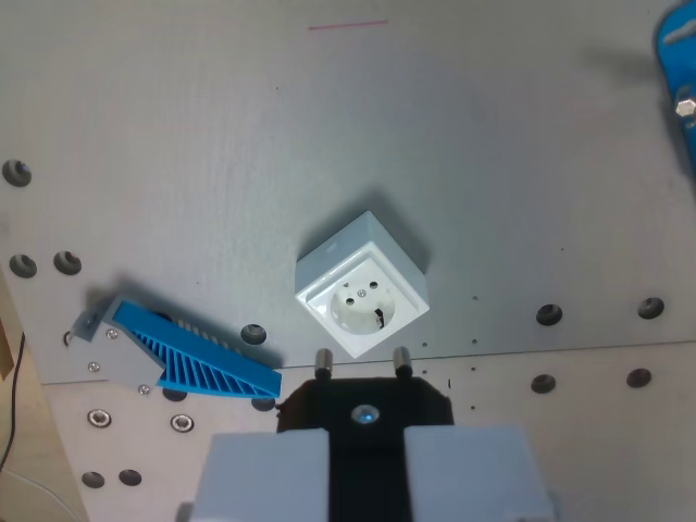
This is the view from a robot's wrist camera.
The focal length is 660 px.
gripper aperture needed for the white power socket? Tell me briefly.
About 0.072 m across.
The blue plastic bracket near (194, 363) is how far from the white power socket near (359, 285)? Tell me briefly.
Somewhere around 0.127 m.
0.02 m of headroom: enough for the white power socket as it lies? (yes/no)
No.
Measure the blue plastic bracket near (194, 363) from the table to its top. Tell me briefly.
I'd say 0.036 m.
